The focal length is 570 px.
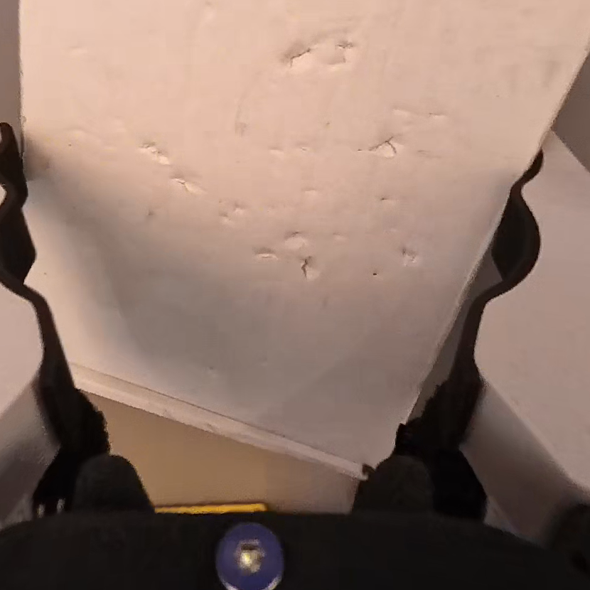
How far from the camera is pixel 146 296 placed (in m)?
0.145

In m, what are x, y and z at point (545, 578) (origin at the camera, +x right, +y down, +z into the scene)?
(0.021, 0.022, 0.057)

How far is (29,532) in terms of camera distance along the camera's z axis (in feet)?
0.189

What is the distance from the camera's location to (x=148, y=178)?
119 millimetres

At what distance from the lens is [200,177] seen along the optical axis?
11.7 cm

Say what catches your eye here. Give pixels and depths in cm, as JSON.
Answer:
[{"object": "white mailer box", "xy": [295, 40], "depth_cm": 9.3}]

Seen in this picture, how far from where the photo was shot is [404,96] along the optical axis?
0.098 meters

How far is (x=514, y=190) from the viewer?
0.347ft

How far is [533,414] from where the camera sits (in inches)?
2.84

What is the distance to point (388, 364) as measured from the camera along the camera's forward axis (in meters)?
0.147

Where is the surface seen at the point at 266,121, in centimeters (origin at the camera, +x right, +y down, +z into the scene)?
(-0.6, -3.4, 10.5)
